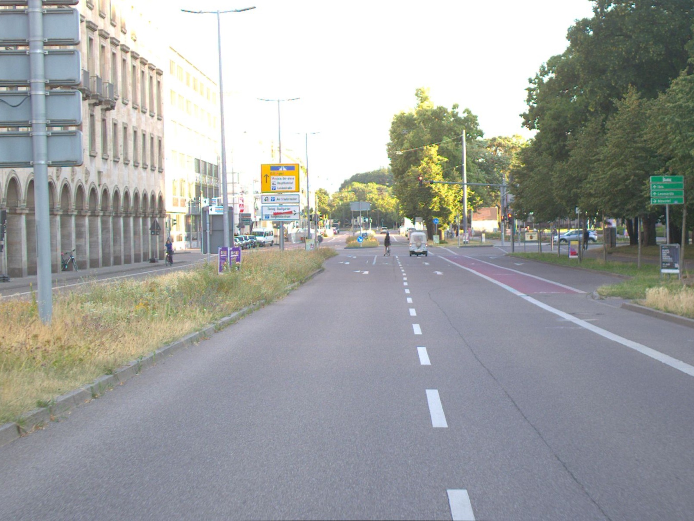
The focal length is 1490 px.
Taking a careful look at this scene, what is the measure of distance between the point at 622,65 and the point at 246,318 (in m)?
49.3

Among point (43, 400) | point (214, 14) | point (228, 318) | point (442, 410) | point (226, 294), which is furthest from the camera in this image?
point (214, 14)

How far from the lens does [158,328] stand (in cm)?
2097

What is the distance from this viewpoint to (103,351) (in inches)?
622

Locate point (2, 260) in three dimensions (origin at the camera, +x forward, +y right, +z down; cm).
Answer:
(6434, -1490, -1)

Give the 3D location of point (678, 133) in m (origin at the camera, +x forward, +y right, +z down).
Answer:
(51.88, 11.59, -4.40)

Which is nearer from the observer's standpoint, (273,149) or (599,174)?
(599,174)

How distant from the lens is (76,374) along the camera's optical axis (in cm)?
1486

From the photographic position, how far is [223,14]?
1797 inches

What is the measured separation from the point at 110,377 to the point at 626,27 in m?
63.3

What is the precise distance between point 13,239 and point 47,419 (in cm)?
5406

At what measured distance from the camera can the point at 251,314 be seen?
91.2 feet

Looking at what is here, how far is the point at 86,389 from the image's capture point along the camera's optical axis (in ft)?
44.9

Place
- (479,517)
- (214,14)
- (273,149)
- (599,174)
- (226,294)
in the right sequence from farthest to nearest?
(273,149) > (599,174) > (214,14) > (226,294) > (479,517)

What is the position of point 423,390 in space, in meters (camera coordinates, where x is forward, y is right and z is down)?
(15.25, 0.79, 1.33)

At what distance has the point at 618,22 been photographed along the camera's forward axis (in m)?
75.0

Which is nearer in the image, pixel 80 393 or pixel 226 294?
pixel 80 393

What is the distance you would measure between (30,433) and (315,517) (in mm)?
3527

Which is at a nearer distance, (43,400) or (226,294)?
(43,400)

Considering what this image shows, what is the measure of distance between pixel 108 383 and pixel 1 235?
51392 millimetres

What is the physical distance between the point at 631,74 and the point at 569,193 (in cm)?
859

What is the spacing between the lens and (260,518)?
8282mm

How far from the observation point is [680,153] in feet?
171
